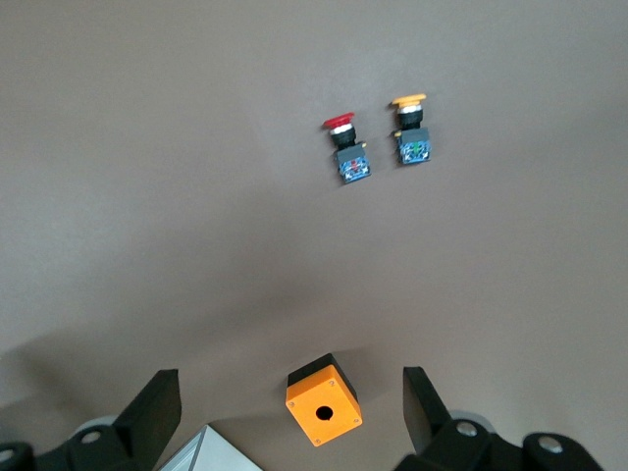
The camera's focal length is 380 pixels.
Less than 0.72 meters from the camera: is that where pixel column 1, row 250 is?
yes
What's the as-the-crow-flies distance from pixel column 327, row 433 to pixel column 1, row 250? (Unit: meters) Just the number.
0.486
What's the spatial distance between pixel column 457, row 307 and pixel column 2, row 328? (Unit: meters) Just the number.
0.623
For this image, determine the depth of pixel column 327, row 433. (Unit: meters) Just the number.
0.488
